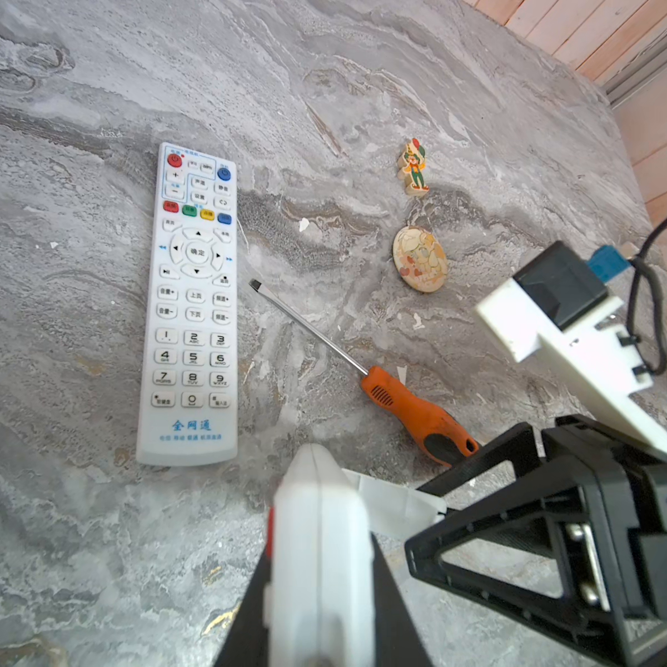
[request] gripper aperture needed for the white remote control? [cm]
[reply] 4.8
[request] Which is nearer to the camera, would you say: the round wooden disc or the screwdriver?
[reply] screwdriver
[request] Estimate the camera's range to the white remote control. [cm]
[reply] 18.9
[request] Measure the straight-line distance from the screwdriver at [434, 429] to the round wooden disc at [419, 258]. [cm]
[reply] 14.0
